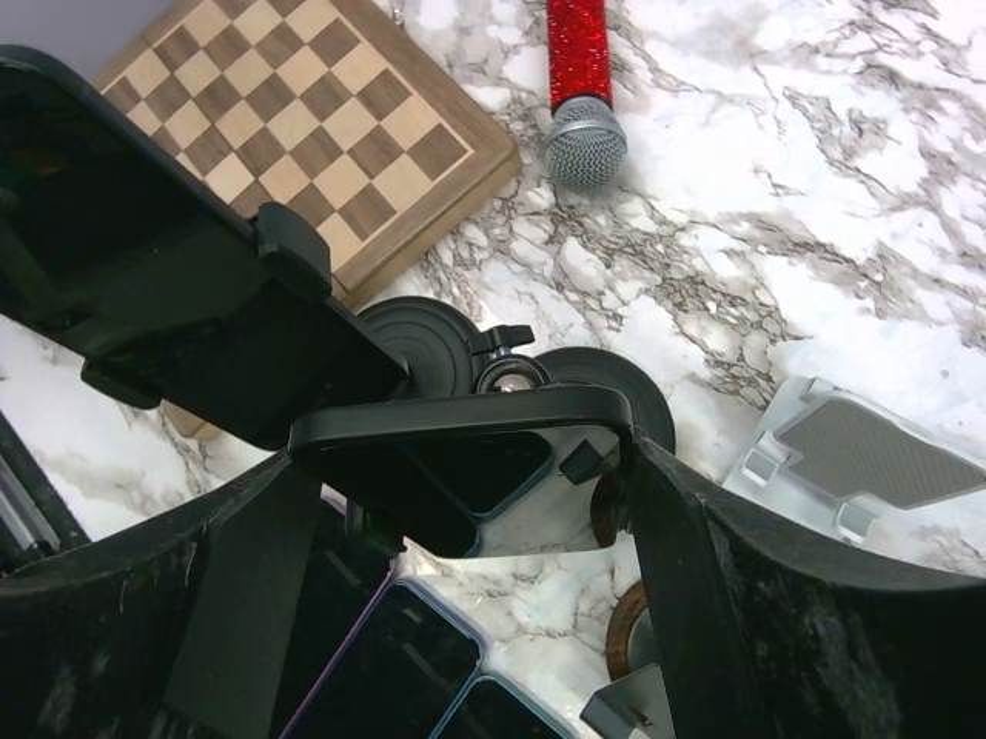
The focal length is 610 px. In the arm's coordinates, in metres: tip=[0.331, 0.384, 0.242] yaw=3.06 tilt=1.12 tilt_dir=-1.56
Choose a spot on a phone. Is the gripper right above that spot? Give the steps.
Phone: at (439, 470)
Going straight down, the gripper lands at: (472, 452)
Gap right in the picture ≈ -0.008 m
Gap up in the picture ≈ -0.004 m
Picture right, in the arm's axes = (cos(yaw), sin(yaw)) = (cos(3.06), sin(3.06)) = (-0.997, 0.082)
Picture up, in the arm's axes = (-sin(yaw), cos(yaw)) = (-0.082, -0.997)
Move = gap right × picture right + gap up × picture up = -0.008 × (-0.997, 0.082) + (-0.004) × (-0.082, -0.997) = (0.008, 0.003) m
New position = tip + move = (0.331, 0.384) + (0.008, 0.003) = (0.339, 0.387) m
Length of the move = √(0.008² + 0.003²) = 0.009 m
Lined up (within 0.02 m)? 0.009 < 0.02, so yes
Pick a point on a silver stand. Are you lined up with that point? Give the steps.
Silver stand: at (863, 447)
Going straight down, the gripper lands at: (472, 452)
Gap right in the picture ≈ 0.136 m
Gap up in the picture ≈ 0.011 m
Picture right, in the arm's axes = (cos(yaw), sin(yaw)) = (cos(3.06), sin(3.06)) = (-0.997, 0.082)
Picture up, in the arm's axes = (-sin(yaw), cos(yaw)) = (-0.082, -0.997)
Move = gap right × picture right + gap up × picture up = 0.136 × (-0.997, 0.082) + 0.011 × (-0.082, -0.997) = (-0.136, 0.000) m
New position = tip + move = (0.331, 0.384) + (-0.136, 0.000) = (0.195, 0.384) m
Length of the move = √((-0.136)² + 0.000²) = 0.136 m
Lined up (within 0.02 m)? 0.136 ≥ 0.02, so no
